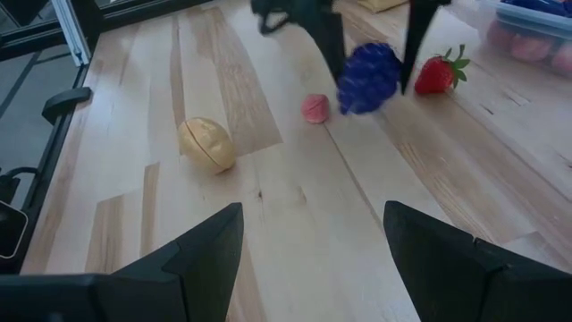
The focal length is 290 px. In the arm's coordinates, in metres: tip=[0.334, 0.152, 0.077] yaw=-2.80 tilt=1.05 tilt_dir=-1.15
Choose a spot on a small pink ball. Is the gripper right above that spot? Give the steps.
Small pink ball: at (315, 104)
Where the gripper would land: (325, 289)
Error right in the picture ≈ 0.005 m, ignoring height (the point only appears left of the landing spot because of the viewpoint)
Error up in the picture ≈ 0.160 m
Picture right, in the arm's axes = (cos(yaw), sin(yaw)) = (cos(-2.80), sin(-2.80)) = (-0.942, -0.335)
Picture up, in the arm's axes = (-sin(yaw), cos(yaw)) = (0.335, -0.942)
Move = error right * picture right + error up * picture up = 0.005 * (-0.942, -0.335) + 0.160 * (0.335, -0.942) = (0.049, -0.152) m
Goal = tip + move = (0.334, 0.152) + (0.049, -0.152) = (0.383, 0.000) m
Distance to move = sqrt(0.049^2 + (-0.152)^2) = 0.160 m
Lined up (within 0.02 m)? 0.160 >= 0.02, so no
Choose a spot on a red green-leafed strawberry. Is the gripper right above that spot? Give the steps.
Red green-leafed strawberry: at (441, 74)
Where the gripper would land: (325, 289)
Error right in the picture ≈ 0.125 m
Error up in the picture ≈ 0.177 m
Picture right, in the arm's axes = (cos(yaw), sin(yaw)) = (cos(-2.80), sin(-2.80)) = (-0.942, -0.335)
Picture up, in the arm's axes = (-sin(yaw), cos(yaw)) = (0.335, -0.942)
Move = error right * picture right + error up * picture up = 0.125 * (-0.942, -0.335) + 0.177 * (0.335, -0.942) = (-0.058, -0.209) m
Goal = tip + move = (0.334, 0.152) + (-0.058, -0.209) = (0.276, -0.057) m
Distance to move = sqrt((-0.058)^2 + (-0.209)^2) = 0.217 m
Lined up (within 0.02 m)? 0.217 >= 0.02, so no
